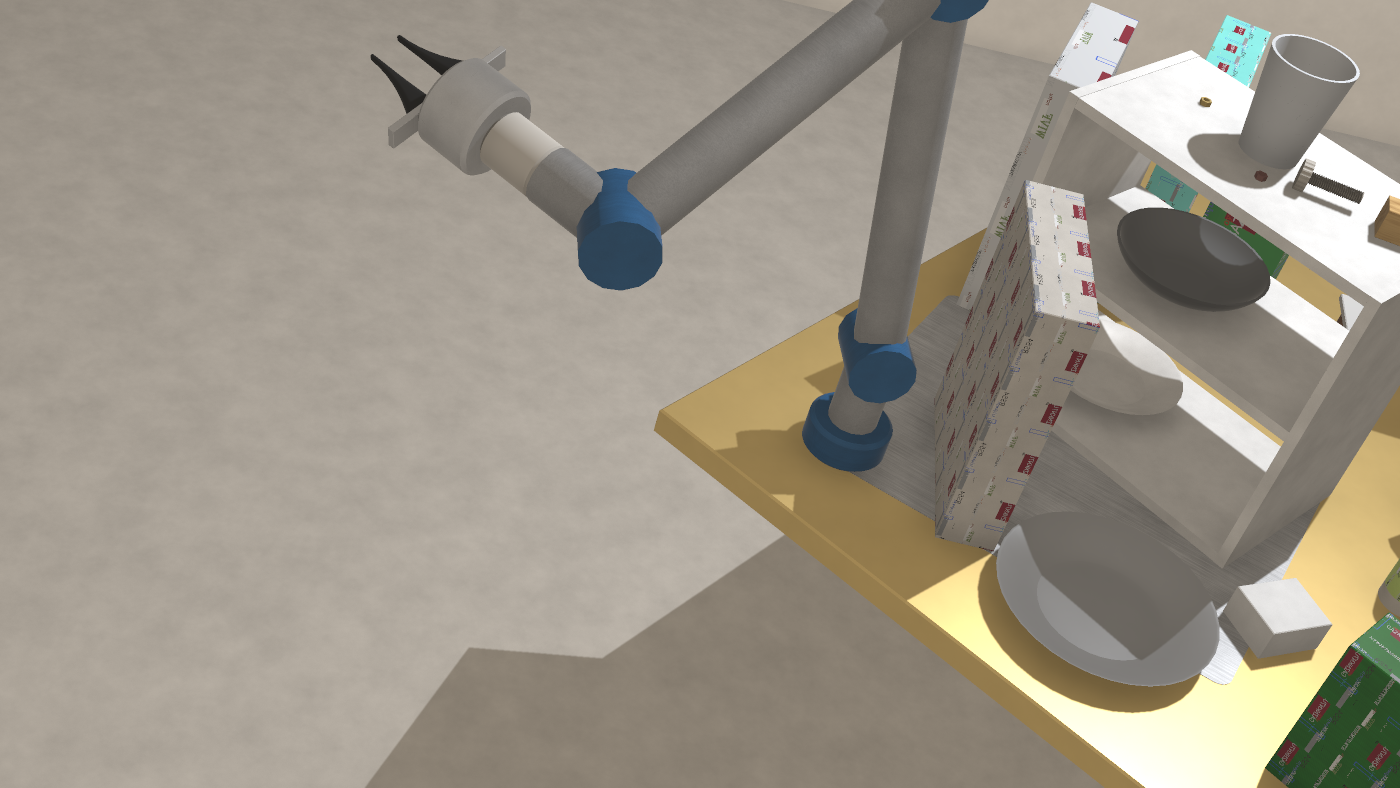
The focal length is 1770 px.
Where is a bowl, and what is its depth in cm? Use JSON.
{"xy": [1191, 260], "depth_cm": 173.3}
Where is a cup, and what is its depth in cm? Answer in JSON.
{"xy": [1295, 99], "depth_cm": 154.2}
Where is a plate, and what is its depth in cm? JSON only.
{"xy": [1128, 373], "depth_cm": 183.6}
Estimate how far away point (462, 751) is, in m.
2.305
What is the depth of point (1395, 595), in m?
1.657
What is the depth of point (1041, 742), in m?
2.547
